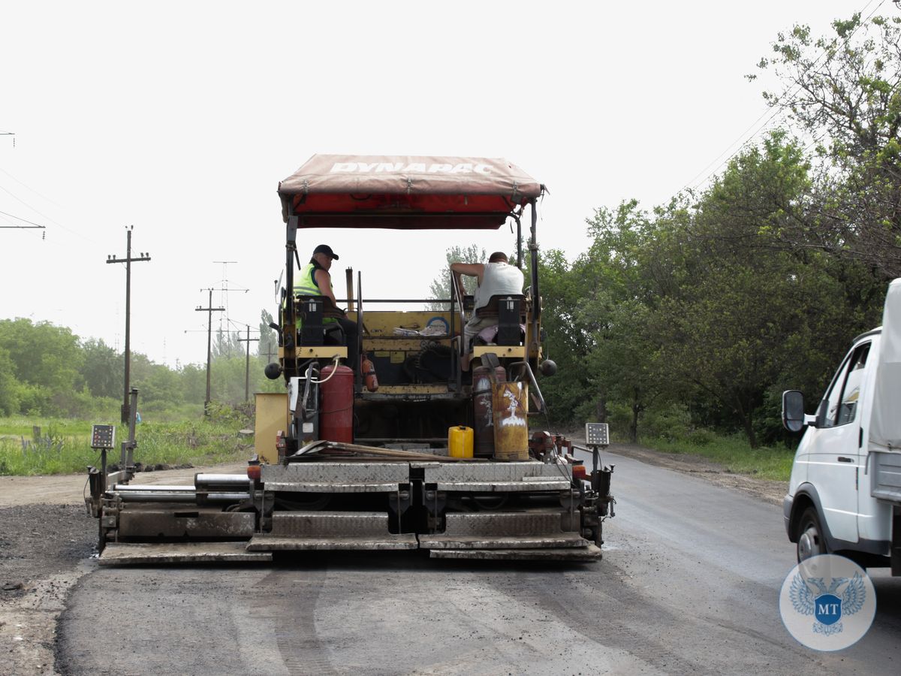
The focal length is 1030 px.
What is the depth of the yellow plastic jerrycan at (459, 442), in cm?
1021.9
